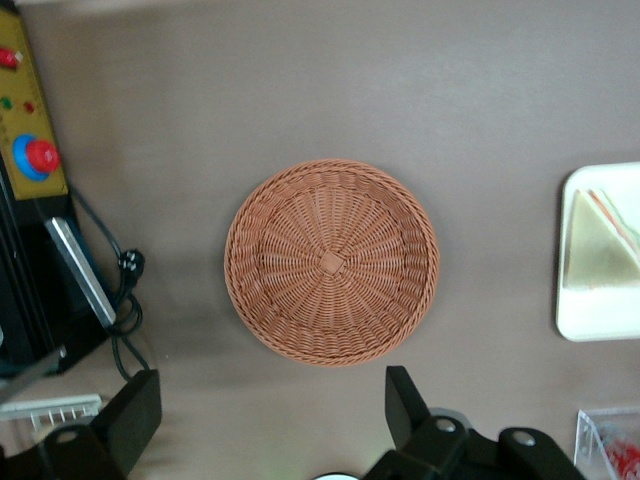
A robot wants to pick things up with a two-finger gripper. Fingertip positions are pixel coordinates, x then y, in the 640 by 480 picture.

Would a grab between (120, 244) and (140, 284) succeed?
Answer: Yes

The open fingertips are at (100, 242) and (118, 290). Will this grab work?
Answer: No

